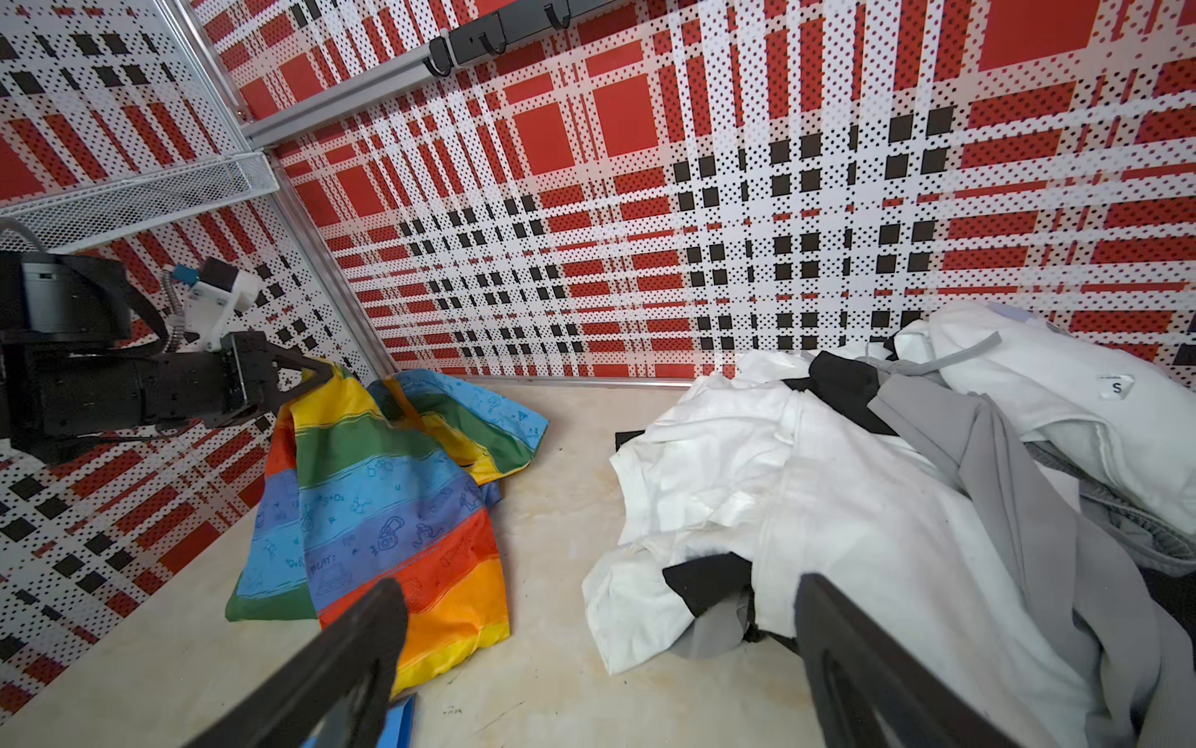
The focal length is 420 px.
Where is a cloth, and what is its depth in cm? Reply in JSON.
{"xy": [371, 507], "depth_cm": 44.6}
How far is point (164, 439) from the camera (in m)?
0.630
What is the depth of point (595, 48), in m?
0.463
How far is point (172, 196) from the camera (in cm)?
59.6
